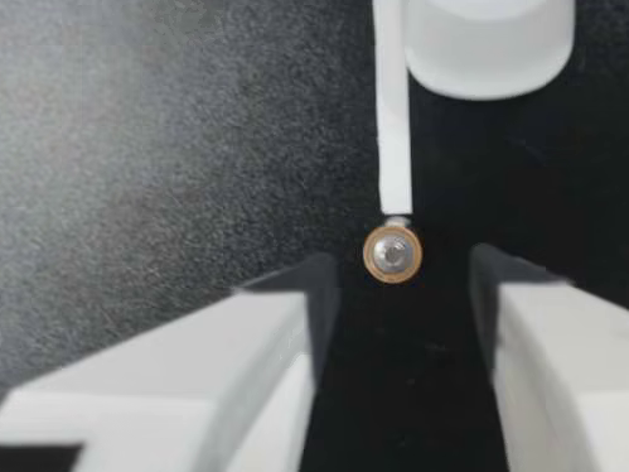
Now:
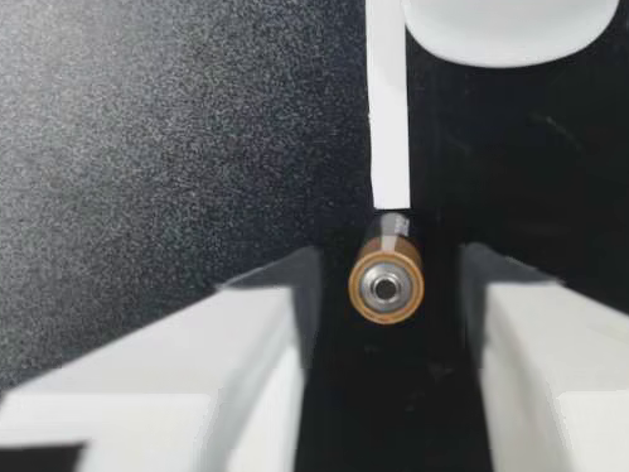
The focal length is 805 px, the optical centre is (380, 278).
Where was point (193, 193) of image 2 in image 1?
[236, 201]
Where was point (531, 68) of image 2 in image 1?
[506, 102]
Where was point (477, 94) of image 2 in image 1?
[464, 122]
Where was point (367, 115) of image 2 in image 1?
[376, 138]
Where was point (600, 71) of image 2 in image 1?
[562, 105]
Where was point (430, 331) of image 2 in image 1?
[428, 316]
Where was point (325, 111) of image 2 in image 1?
[344, 136]
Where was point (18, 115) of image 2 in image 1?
[98, 139]
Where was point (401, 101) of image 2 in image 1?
[404, 128]
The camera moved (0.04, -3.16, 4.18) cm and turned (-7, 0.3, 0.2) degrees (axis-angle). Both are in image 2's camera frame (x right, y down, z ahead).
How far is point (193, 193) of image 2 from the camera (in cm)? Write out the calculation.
In image 1: (236, 201)
Lens distortion: small
Without the rotation = (236, 201) rotated by (7, -0.3, -0.2) degrees = (228, 100)
Parallax in y = 100 - 193 = -93 px
Pixels from centre = 100 - 278 = -178 px
Depth = (focal length * move down - pixels from centre * move ahead) / parallax = (805 * (-3.16) - (-178) * 4.18) / (-93) = (-2543.8 - (-744.04)) / (-93) = -1799.76 / (-93) = 19.4 cm
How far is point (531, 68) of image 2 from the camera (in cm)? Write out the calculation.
In image 1: (506, 102)
Lens distortion: small
Without the rotation = (506, 102) rotated by (7, -0.3, -0.2) degrees = (505, -5)
Parallax in y = -5 - 68 = -73 px
Pixels from centre = -5 - 278 = -283 px
Depth = (focal length * move down - pixels from centre * move ahead) / parallax = (805 * (-3.16) - (-283) * 4.18) / (-73) = (-2543.8 - (-1182.94)) / (-73) = -1360.86 / (-73) = 18.6 cm
